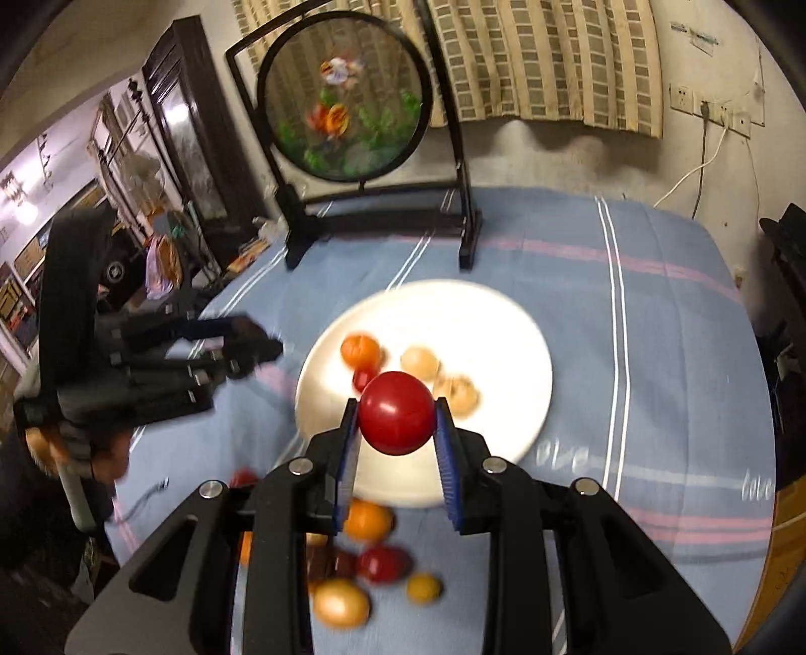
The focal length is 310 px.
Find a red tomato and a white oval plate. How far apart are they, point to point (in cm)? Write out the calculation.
Red tomato: pixel (396, 408), depth: about 10.4 cm
White oval plate: pixel (479, 335), depth: about 33.3 cm
Offset across the image: about 9.2 cm
Depth offset = 33.3 - 10.4 = 22.9 cm
Distance = sqrt(offset across the image^2 + depth offset^2) = sqrt(9.2^2 + 22.9^2) = 24.7 cm
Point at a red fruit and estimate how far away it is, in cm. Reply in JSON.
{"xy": [382, 565], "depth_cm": 17.9}
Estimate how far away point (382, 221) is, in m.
0.515
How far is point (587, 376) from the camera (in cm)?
26.4
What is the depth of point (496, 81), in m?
0.684
